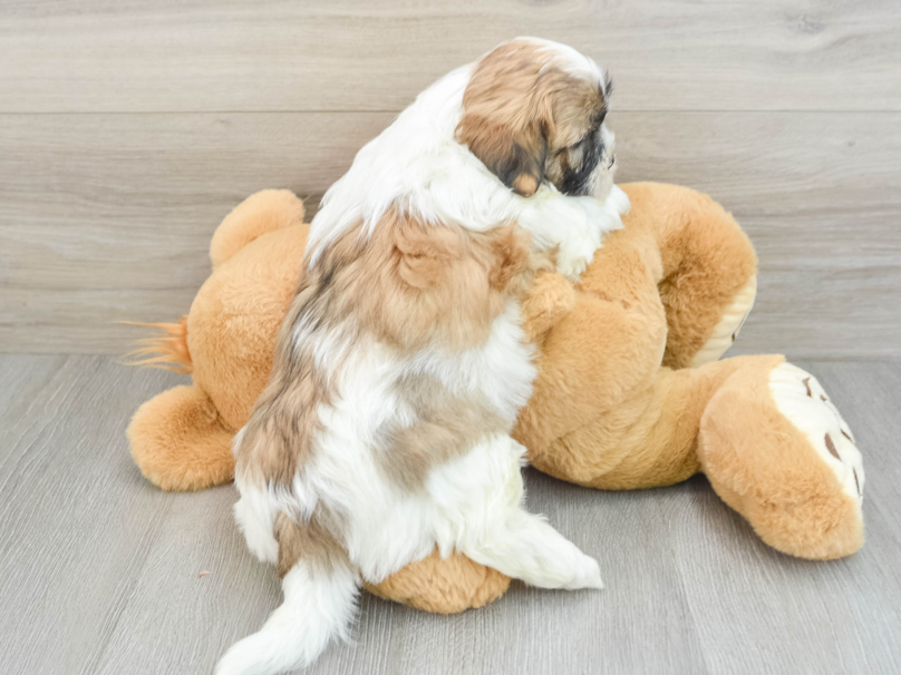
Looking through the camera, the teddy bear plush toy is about 647 mm away.
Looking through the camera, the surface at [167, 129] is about 794 mm away.
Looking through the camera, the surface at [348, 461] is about 578 mm away.
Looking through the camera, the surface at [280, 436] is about 594 mm away.
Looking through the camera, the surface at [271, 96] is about 775 mm away.
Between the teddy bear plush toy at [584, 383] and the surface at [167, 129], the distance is 374 mm.
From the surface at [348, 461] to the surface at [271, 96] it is 318 mm.
